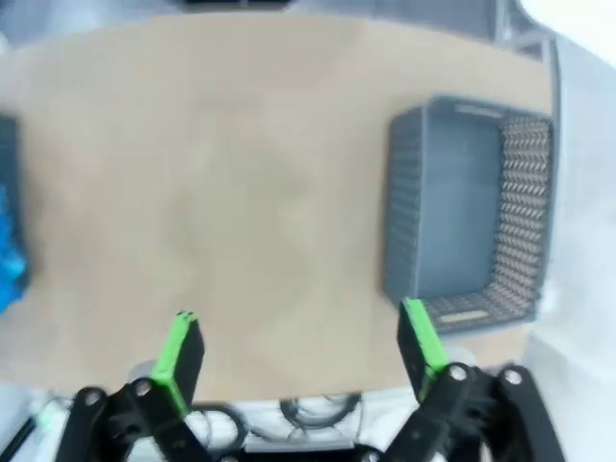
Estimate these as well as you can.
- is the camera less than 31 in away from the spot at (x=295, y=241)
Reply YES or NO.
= YES
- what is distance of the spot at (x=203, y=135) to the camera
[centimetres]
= 44.3
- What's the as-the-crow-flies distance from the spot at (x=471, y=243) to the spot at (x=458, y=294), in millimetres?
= 89
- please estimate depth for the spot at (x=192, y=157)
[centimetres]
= 44.5
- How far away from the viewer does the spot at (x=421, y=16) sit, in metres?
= 1.290
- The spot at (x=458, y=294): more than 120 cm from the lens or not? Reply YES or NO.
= NO
